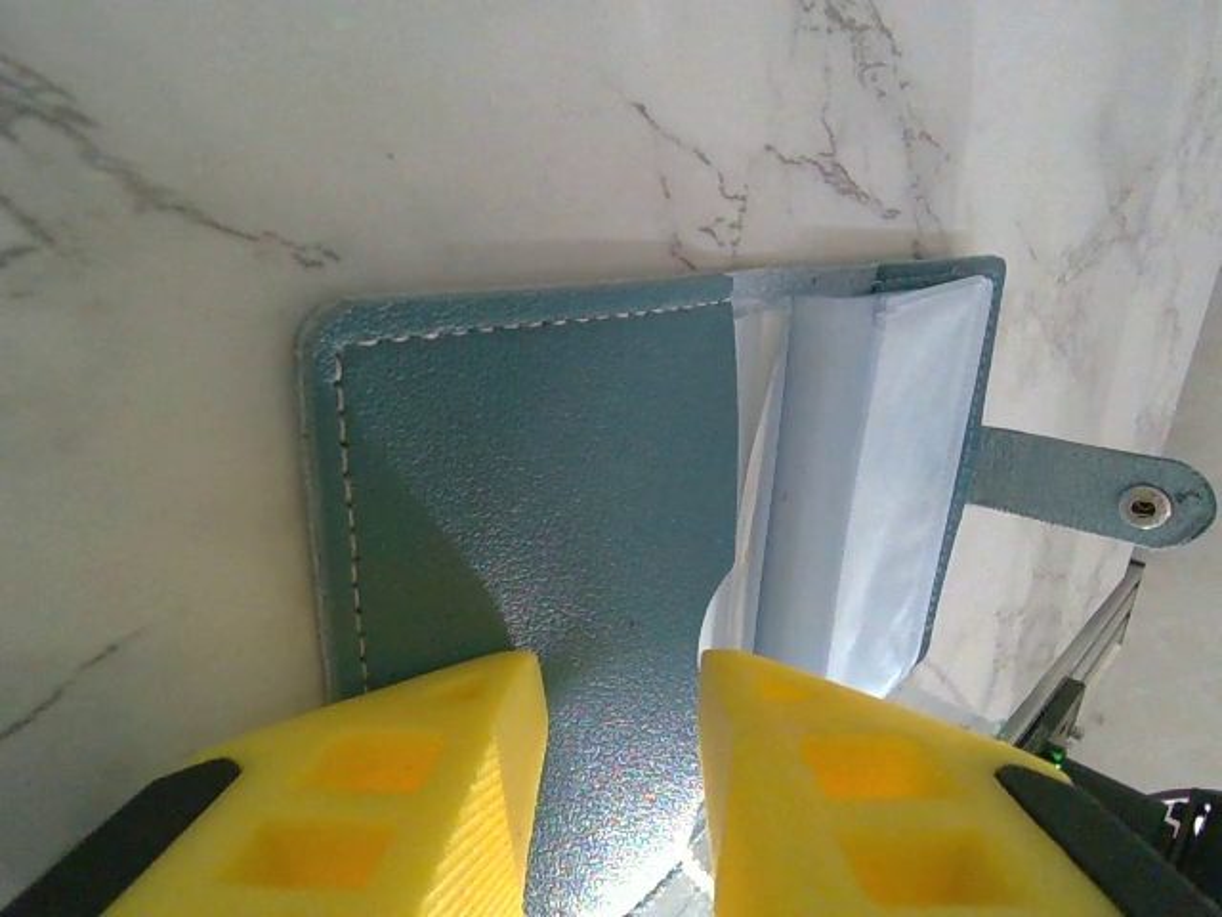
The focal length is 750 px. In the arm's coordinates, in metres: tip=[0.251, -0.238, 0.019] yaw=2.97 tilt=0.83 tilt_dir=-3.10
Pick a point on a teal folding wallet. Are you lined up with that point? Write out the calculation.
Teal folding wallet: pixel (535, 480)
Going straight down, the gripper lands at: (575, 663)
Error right in the image: about -0.006 m
Error up in the image: about 0.028 m
Image right, in the arm's axes = (cos(yaw), sin(yaw)) = (cos(2.97), sin(2.97)) = (-0.985, 0.171)
Image up, in the arm's axes = (-sin(yaw), cos(yaw)) = (-0.171, -0.985)
Move = error right * image right + error up * image up = -0.006 * (-0.985, 0.171) + 0.028 * (-0.171, -0.985) = (0.001, -0.029) m
Target = tip + move = (0.251, -0.238) + (0.001, -0.029) = (0.252, -0.267) m
Distance to move = sqrt(0.001^2 + (-0.029)^2) = 0.029 m
Lined up (within 0.02 m)? 0.029 >= 0.02, so no
